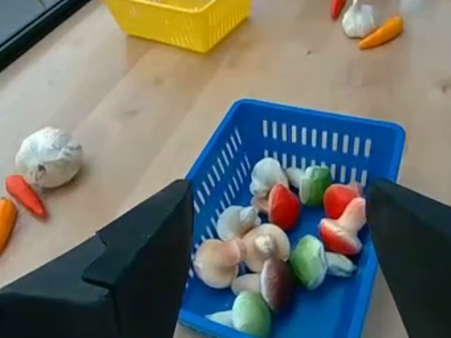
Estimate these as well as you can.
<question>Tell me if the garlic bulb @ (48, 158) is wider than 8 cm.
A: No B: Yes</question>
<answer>A</answer>
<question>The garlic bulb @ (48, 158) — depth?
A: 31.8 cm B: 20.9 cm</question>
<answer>A</answer>
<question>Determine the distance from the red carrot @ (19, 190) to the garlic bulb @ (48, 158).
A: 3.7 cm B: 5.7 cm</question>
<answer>A</answer>
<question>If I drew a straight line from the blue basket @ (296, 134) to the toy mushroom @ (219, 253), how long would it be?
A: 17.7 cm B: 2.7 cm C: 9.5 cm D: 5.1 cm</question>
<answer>C</answer>
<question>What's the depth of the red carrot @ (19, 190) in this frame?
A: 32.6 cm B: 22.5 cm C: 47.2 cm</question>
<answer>A</answer>
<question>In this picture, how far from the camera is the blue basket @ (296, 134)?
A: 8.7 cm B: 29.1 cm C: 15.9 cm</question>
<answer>B</answer>
